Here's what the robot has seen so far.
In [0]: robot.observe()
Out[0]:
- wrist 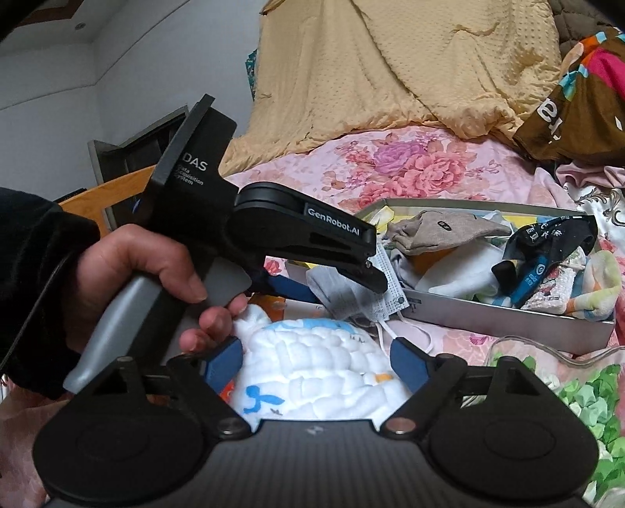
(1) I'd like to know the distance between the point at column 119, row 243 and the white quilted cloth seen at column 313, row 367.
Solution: 11.8 cm
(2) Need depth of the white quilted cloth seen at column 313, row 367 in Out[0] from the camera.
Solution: 14.5 cm
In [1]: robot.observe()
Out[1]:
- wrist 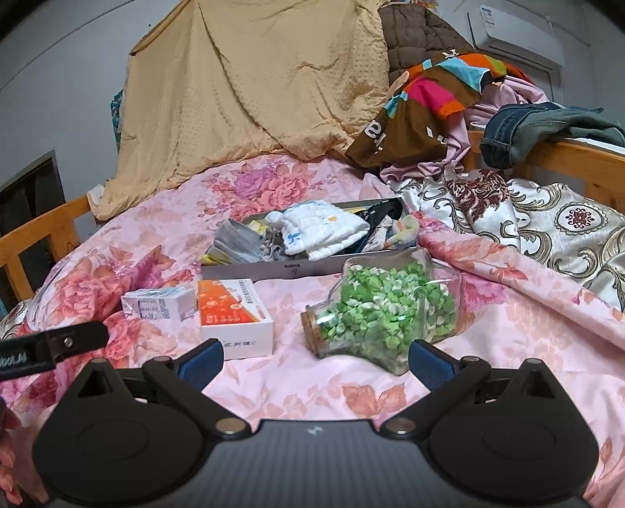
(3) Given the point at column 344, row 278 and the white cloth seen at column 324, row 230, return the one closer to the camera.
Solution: The point at column 344, row 278
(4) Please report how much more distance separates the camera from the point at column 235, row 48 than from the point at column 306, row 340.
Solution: 63.8 cm
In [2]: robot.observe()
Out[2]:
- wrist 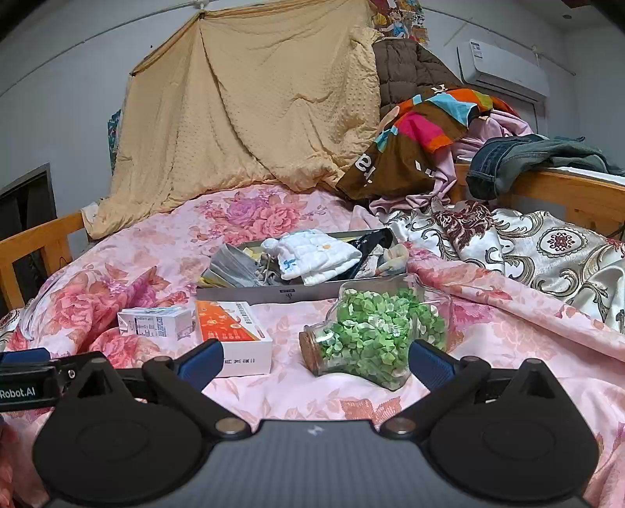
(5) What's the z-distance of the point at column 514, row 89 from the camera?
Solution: 130.7 cm
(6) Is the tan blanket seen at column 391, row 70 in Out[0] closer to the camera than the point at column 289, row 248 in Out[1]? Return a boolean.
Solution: False
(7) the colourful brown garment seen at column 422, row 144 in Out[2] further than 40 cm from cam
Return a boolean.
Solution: True
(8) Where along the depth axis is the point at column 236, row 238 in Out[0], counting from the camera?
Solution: 16.4 cm
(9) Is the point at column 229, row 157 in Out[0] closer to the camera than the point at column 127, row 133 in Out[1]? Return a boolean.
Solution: True
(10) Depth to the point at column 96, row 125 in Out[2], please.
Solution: 108.1 cm
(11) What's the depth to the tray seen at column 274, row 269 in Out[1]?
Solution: 43.6 cm
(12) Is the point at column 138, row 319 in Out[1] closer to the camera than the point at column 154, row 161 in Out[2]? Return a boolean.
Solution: True
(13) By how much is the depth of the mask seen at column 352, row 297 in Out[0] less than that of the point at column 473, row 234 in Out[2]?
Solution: 20.6 cm
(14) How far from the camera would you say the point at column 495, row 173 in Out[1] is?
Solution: 44.0 cm
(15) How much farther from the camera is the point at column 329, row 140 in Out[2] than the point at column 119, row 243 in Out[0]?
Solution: 93.1 cm
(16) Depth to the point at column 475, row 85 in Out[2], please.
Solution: 133.8 cm
